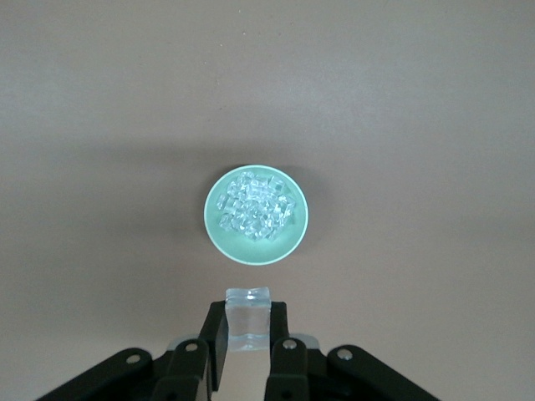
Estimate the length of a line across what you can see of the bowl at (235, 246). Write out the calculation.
Real span: about 13.5 cm
Edges: (204, 215), (308, 215)
Span in pixels = 308 - 204 = 104 px
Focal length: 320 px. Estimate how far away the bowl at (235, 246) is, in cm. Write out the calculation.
Distance from the camera = focal length * real span / span in pixels = 320 * 13.5 / 104 = 41.5 cm
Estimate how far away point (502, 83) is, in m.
0.424
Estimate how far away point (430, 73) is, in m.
0.422
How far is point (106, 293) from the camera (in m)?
0.503
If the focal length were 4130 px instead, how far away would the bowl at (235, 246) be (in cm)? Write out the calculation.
Distance from the camera = focal length * real span / span in pixels = 4130 * 13.5 / 104 = 536.1 cm
